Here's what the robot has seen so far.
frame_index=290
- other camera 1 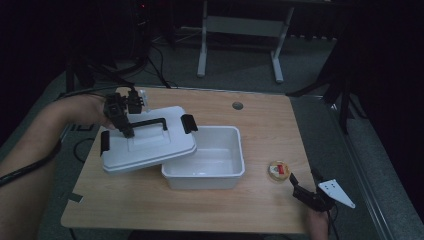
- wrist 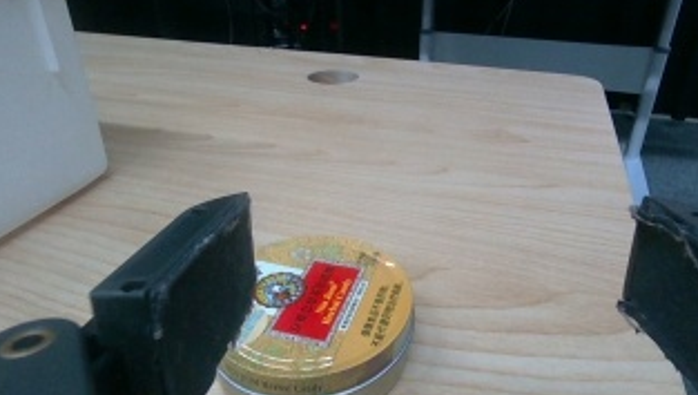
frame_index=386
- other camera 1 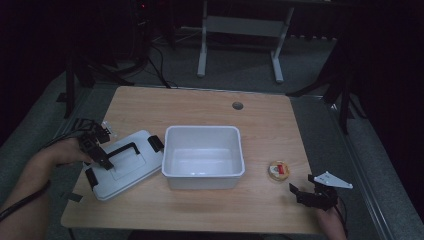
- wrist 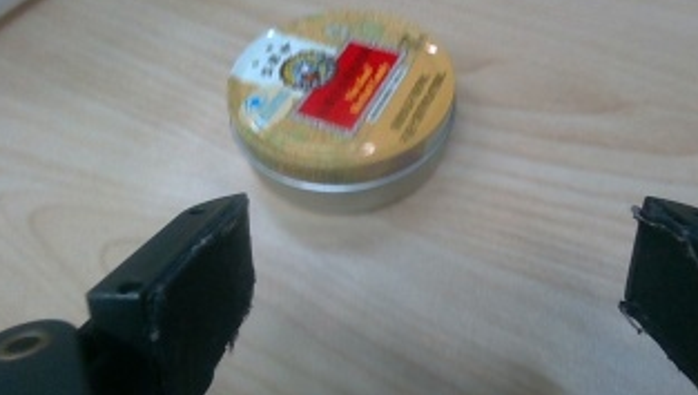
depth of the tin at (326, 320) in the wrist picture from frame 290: 16 centimeters
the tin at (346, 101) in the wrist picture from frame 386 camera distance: 14 centimeters
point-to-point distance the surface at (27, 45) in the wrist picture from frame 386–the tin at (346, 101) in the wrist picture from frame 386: 15 centimeters
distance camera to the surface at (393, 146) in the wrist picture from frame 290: 33 centimeters
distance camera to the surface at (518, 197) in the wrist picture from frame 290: 26 centimeters
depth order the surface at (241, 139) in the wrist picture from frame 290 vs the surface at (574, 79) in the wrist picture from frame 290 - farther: the surface at (574, 79) in the wrist picture from frame 290
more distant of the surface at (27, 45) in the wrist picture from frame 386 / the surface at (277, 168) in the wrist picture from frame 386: the surface at (27, 45) in the wrist picture from frame 386
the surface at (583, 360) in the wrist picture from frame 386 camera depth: 12 centimeters
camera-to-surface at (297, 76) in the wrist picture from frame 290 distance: 47 centimeters
